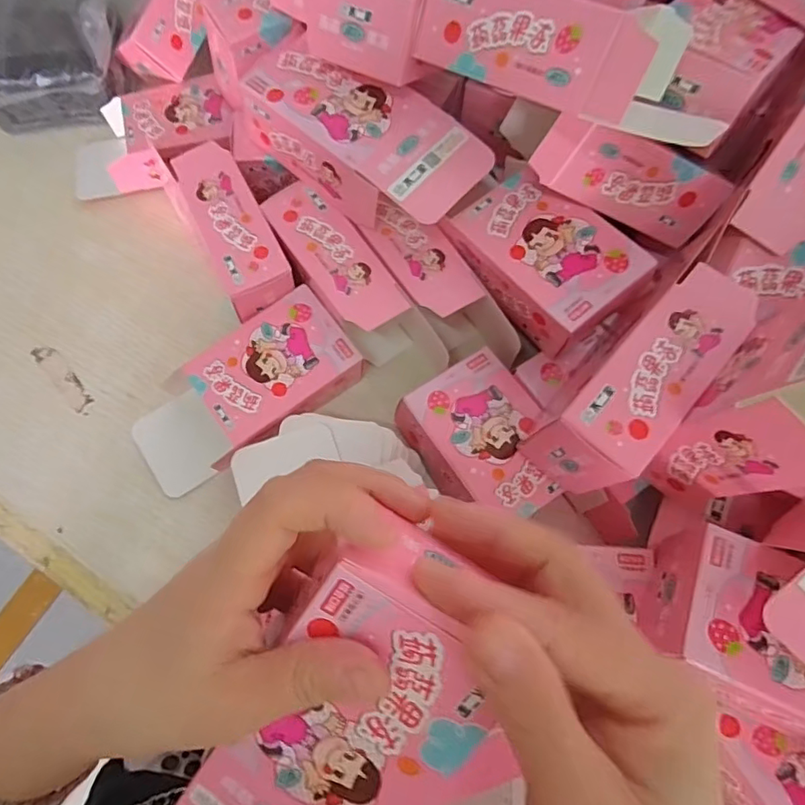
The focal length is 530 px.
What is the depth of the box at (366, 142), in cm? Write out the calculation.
Opposite edges: (260, 57), (451, 208)
Actual size ≈ 16.0 cm
Size in pixels = √((451 − 260)² + (208 − 57)²) = 243 px
Depth = focal length × actual size / size in pixels = 530 × 16.0 / 243 = 34.9 cm
